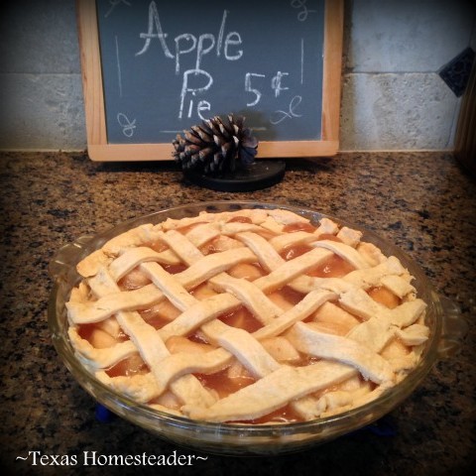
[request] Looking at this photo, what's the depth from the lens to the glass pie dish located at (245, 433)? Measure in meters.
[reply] 0.489 meters.
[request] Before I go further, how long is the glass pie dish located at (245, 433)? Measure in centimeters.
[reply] 23.7 centimeters.
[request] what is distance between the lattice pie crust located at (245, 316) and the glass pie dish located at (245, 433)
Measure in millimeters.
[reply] 107 millimeters.
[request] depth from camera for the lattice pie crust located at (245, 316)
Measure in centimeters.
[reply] 57.9 centimeters.
